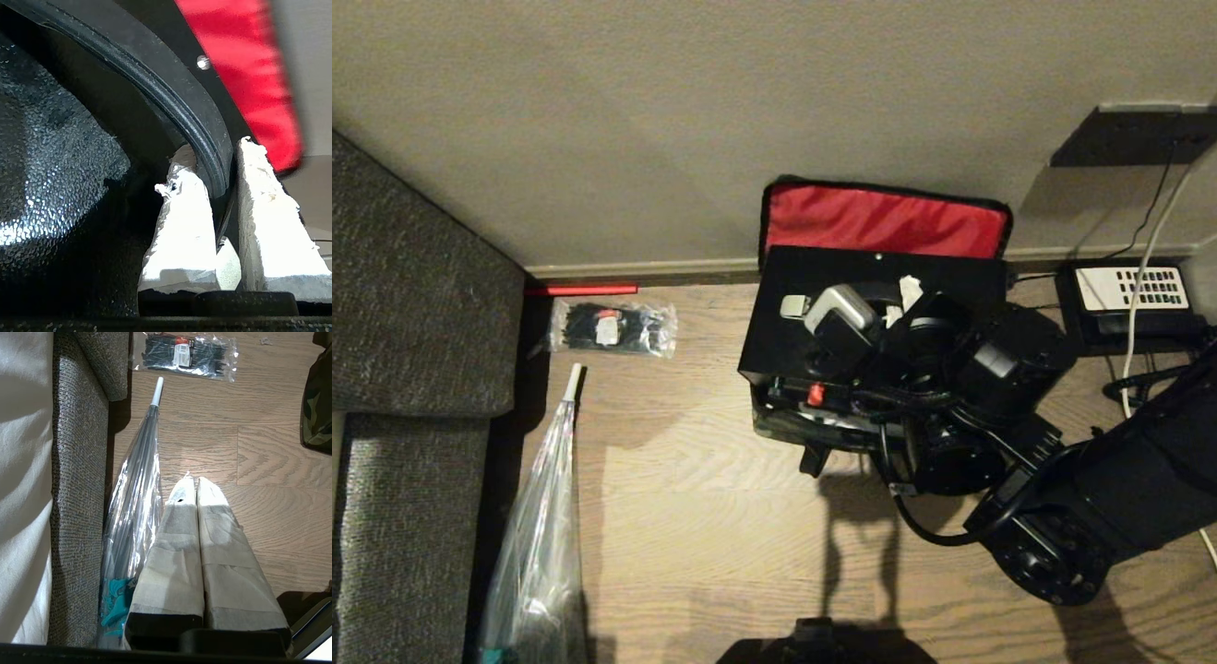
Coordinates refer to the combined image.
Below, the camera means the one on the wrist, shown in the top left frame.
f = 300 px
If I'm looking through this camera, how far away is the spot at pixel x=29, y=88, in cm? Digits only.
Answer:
12.5
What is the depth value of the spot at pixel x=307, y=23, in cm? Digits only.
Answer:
21.5
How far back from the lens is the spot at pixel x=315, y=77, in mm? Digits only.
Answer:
246
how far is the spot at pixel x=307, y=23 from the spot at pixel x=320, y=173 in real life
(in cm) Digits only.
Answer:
18.5
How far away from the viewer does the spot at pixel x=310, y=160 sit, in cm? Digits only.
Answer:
32.9
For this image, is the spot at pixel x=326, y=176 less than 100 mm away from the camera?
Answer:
no
